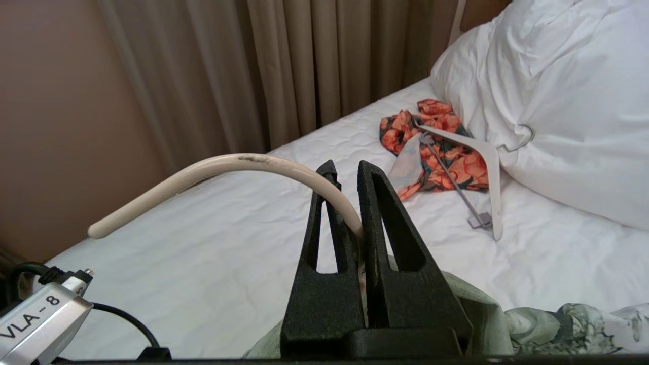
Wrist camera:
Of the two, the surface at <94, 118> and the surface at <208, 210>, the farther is the surface at <94, 118>.
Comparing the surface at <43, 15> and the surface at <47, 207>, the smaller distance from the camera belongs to the surface at <43, 15>.
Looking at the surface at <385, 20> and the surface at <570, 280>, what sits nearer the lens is the surface at <570, 280>.
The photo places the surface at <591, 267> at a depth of 26.1 in.
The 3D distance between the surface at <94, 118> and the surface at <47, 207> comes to 17.5 in.
